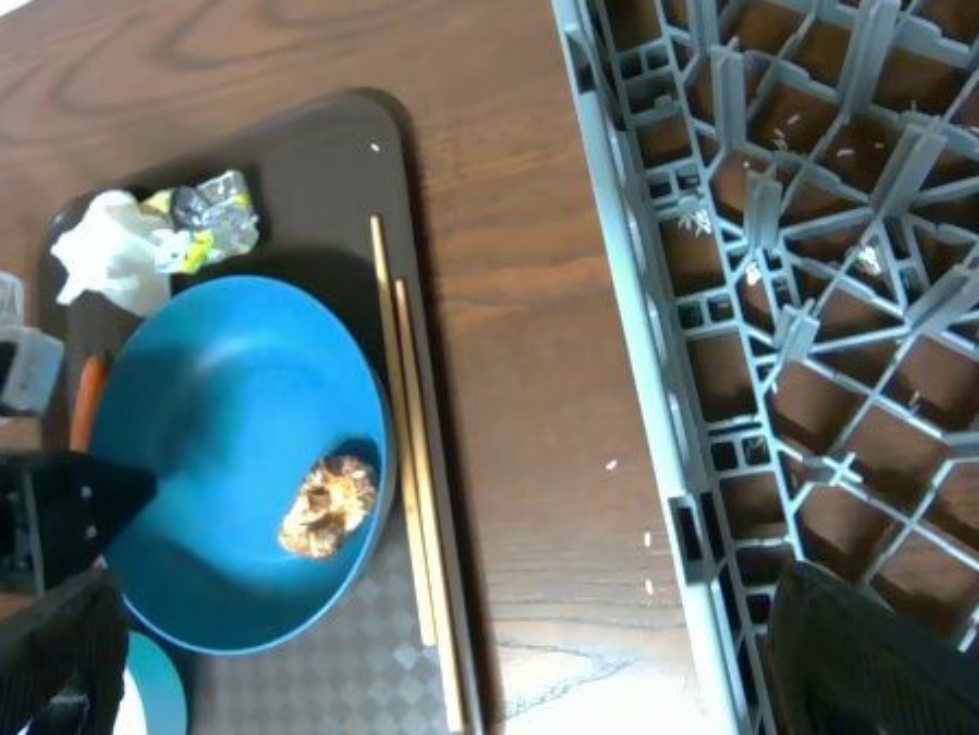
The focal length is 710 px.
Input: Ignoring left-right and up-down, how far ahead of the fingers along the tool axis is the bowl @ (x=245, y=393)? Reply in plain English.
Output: The approach depth from the fingertips to the bowl @ (x=245, y=393) is about 317 millimeters.
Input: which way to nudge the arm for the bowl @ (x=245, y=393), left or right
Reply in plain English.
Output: From the hand's current position, the bowl @ (x=245, y=393) is to the left.
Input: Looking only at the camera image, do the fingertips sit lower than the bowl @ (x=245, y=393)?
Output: Yes.
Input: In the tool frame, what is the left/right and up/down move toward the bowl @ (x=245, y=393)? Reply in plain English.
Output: To center the bowl @ (x=245, y=393) on the tool axis, the gripper moves 130 millimeters to the left and 124 millimeters down.
